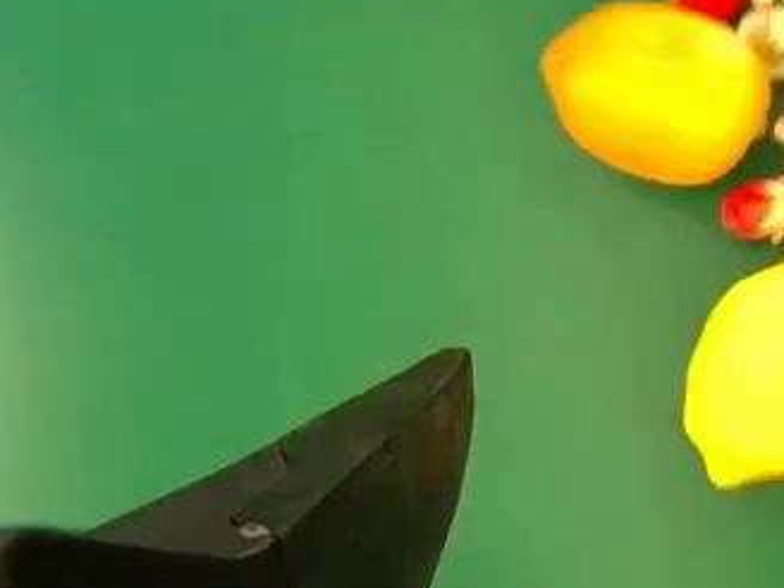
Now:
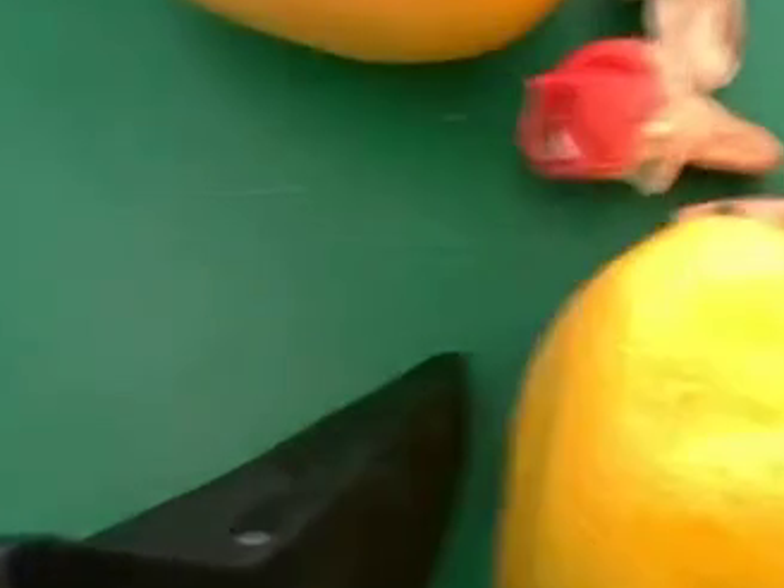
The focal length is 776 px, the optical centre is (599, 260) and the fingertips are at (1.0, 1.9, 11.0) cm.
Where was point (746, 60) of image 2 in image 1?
out of view
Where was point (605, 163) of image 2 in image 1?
[749, 234]
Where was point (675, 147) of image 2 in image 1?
[780, 229]
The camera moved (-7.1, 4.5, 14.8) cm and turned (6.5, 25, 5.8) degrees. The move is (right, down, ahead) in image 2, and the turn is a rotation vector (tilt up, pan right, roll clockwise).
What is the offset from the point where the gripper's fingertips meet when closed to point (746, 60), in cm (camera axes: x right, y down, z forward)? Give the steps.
Same point in image 1: out of view, so can't triangulate
Depth: about 13.5 cm
Right of the camera = (x - centre x) * depth / focal length = (746 - 599) * 13.5 / 776 = 2.6 cm
Down from the camera = (y - centre y) * depth / focal length = (60 - 260) * 13.5 / 776 = -3.5 cm
From the fingertips = (right, down, depth) - fingertips = (2.6, -3.5, 13.5) - (1.0, 1.9, 11.0) = (1.6, -5.4, 2.5) cm
Between the fingers? no
